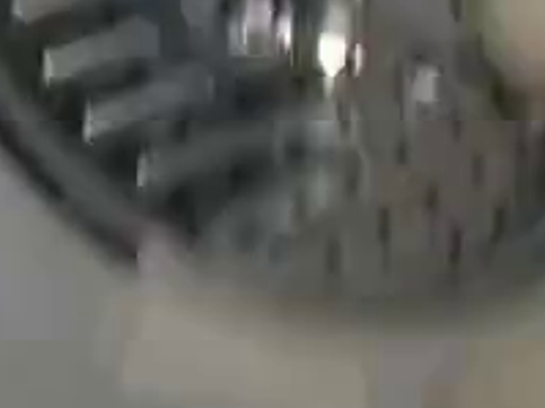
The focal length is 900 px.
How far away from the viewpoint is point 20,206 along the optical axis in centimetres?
48.1

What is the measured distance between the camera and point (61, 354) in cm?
47.4

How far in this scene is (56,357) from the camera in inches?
18.61

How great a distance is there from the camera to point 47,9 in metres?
0.35

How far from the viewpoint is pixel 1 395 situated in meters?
0.47

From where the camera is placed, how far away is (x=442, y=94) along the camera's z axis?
0.38m

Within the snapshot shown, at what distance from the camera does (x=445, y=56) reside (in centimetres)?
38.3

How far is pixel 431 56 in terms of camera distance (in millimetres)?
382

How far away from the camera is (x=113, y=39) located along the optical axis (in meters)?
0.36
